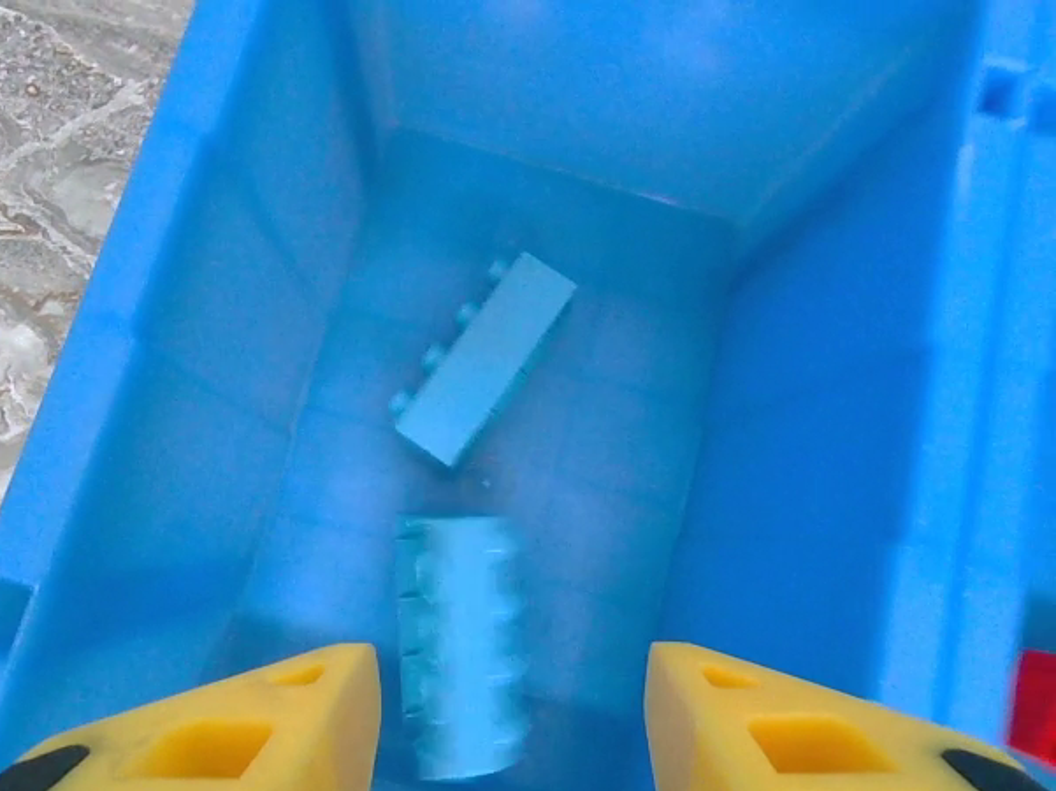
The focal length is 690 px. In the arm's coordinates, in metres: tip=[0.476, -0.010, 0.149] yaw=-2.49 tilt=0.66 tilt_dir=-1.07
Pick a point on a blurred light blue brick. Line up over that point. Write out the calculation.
Blurred light blue brick: at (461, 642)
Spot straight below the gripper: (474, 627)
Error right in the picture ≈ -0.003 m
Error up in the picture ≈ -0.004 m
Picture right, in the arm's axes = (cos(yaw), sin(yaw)) = (cos(-2.49), sin(-2.49)) = (-0.795, -0.606)
Picture up, in the arm's axes = (-sin(yaw), cos(yaw)) = (0.606, -0.795)
Move = error right × picture right + error up × picture up = -0.003 × (-0.795, -0.606) + (-0.004) × (0.606, -0.795) = (0.000, 0.005) m
Target = tip + move = (0.476, -0.010) + (0.000, 0.005) = (0.476, -0.005) m
Distance to move = √(0.000² + 0.005²) = 0.005 m
Lined up before the move (within 0.02 m)? 0.005 < 0.02, so yes
